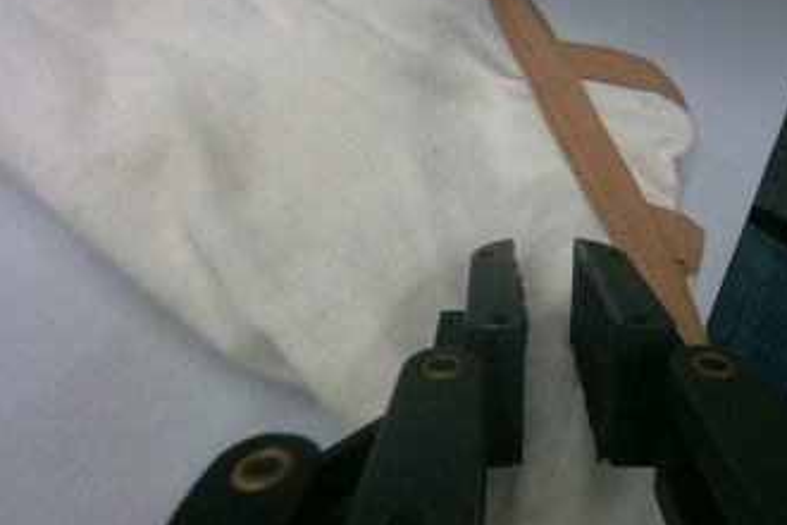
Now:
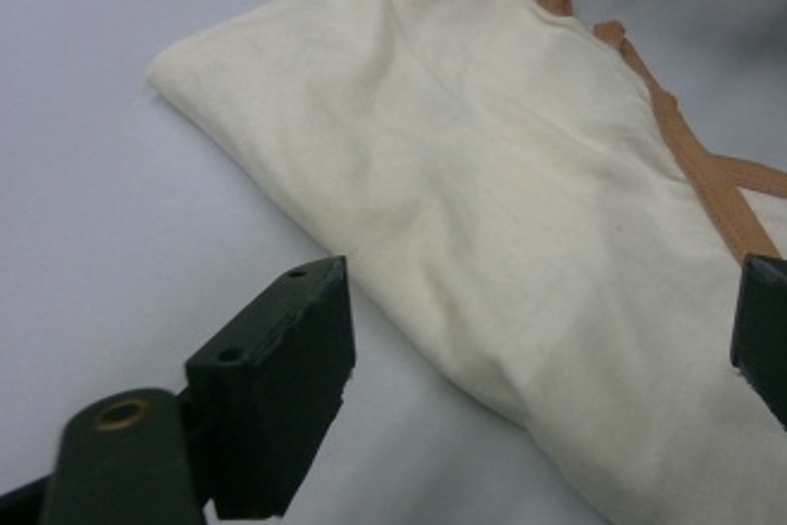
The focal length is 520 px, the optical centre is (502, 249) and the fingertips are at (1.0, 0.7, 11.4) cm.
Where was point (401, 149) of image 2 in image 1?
[151, 67]
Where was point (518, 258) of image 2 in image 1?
[308, 200]
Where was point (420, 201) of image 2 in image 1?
[170, 136]
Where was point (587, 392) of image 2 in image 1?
[382, 361]
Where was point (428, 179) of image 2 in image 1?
[184, 106]
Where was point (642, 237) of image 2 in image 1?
[465, 157]
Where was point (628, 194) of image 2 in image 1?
[451, 102]
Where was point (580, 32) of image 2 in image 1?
out of view
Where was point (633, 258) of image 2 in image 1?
[452, 187]
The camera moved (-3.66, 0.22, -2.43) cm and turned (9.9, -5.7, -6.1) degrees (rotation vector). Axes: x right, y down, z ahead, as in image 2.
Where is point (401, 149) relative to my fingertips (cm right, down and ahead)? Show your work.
Match in image 1: (151, 67)
Lens distortion: small
With the camera's turn undone = (151, 67) rotated by (-9.9, 5.7, 6.1) degrees = (250, 141)
Disparity in x = 250 - 401 = -151 px
Pixels from centre = 250 - 502 = -252 px
Depth = (focal length * move right - pixels from centre * move ahead) / disparity = (520 * (-3.66) - (-252) * (-2.43)) / (-151) = (-1903.2 - 612.36) / (-151) = -2515.56 / (-151) = 16.7 cm
Right of the camera = (x - centre x) * depth / focal length = (401 - 502) * 16.7 / 520 = -3.2 cm
Down from the camera = (y - centre y) * depth / focal length = (149 - 249) * 16.7 / 520 = -3.2 cm
From the fingertips = (right, down, depth) - fingertips = (-3.2, -3.2, 16.7) - (1.0, 0.7, 11.4) = (-4.2, -3.9, 5.3) cm
If I closed now, would that point be between the fingertips? no
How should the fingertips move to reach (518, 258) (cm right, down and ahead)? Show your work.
Match in image 1: (308, 200)
Lens distortion: small
With the camera's turn undone = (308, 200) rotated by (-9.9, 5.7, 6.1) degrees = (367, 273)
Disparity in x = 367 - 518 = -151 px
Pixels from centre = 367 - 502 = -135 px
Depth = (focal length * move right - pixels from centre * move ahead) / disparity = (520 * (-3.66) - (-135) * (-2.43)) / (-151) = (-1903.2 - 328.05) / (-151) = -2231.25 / (-151) = 14.8 cm
Right of the camera = (x - centre x) * depth / focal length = (518 - 502) * 14.8 / 520 = 0.5 cm
Down from the camera = (y - centre y) * depth / focal length = (258 - 249) * 14.8 / 520 = 0.3 cm
From the fingertips = (right, down, depth) - fingertips = (0.5, 0.3, 14.8) - (1.0, 0.7, 11.4) = (-0.5, -0.4, 3.4) cm
If I closed now, would that point be between the fingertips? no
